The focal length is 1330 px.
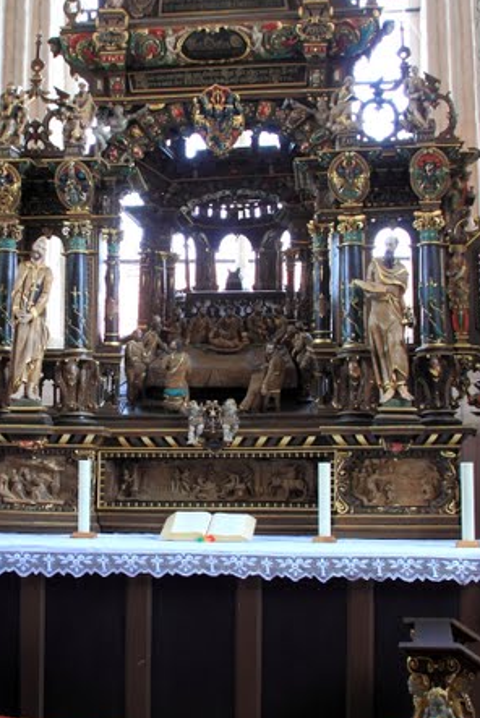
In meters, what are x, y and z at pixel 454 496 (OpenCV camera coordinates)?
(1.29, 0.83, 8.18)

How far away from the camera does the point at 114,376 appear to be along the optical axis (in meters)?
8.91

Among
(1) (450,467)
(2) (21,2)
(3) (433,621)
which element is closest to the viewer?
(3) (433,621)

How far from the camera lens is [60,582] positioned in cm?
775

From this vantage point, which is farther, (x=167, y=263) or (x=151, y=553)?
(x=167, y=263)

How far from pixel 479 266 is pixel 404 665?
258 cm

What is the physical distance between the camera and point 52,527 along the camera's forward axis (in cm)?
836

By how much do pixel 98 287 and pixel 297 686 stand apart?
2.94 m

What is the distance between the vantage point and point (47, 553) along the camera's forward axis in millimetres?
7549

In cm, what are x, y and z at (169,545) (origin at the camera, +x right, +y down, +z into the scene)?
(-40, 105, 758)

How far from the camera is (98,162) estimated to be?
28.3 feet

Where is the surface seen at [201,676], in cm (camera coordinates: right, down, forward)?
(-22, 178, 759)

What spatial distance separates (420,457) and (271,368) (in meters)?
1.20

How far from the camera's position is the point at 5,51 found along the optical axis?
41.7 feet

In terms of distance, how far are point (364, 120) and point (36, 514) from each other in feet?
10.9

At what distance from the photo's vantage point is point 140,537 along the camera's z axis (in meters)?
8.16

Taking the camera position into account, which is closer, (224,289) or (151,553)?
(151,553)

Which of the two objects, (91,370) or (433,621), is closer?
(433,621)

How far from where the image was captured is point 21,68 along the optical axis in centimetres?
1274

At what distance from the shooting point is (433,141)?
27.3 ft

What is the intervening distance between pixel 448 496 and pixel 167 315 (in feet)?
7.67

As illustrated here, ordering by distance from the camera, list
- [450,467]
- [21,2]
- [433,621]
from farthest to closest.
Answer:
[21,2]
[450,467]
[433,621]

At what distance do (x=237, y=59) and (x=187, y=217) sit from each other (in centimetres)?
125
